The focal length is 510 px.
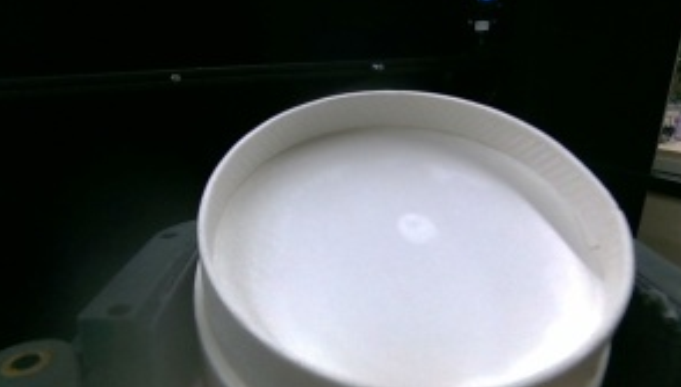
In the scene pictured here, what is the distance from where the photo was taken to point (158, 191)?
1203 millimetres

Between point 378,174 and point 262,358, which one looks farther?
point 378,174

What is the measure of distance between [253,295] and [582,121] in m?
1.45

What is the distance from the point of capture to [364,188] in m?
0.09

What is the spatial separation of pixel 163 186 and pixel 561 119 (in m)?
1.07

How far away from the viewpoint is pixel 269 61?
4.116ft

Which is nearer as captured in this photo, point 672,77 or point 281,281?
point 281,281

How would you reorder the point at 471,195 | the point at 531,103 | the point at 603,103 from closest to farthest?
the point at 471,195 → the point at 603,103 → the point at 531,103

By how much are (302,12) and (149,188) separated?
0.57 m

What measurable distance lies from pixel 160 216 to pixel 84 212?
167 mm

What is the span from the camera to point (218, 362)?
6.8cm

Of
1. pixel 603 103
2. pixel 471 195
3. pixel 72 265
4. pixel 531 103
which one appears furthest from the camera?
pixel 531 103

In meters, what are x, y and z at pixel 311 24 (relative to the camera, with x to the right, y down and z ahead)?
(-0.073, -0.423, 1.283)

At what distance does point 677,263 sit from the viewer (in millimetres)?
1529

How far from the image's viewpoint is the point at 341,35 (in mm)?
1321

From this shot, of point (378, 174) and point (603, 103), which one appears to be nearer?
point (378, 174)

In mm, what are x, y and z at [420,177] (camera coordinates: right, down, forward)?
(15, -3, 93)

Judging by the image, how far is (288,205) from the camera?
87 mm

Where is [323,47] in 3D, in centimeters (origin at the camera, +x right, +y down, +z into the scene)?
(-4.5, -37.1, 130.4)

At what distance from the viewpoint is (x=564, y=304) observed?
0.07 m

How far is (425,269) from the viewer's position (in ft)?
0.26

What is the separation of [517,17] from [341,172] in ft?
5.05

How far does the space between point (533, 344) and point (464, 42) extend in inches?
59.72
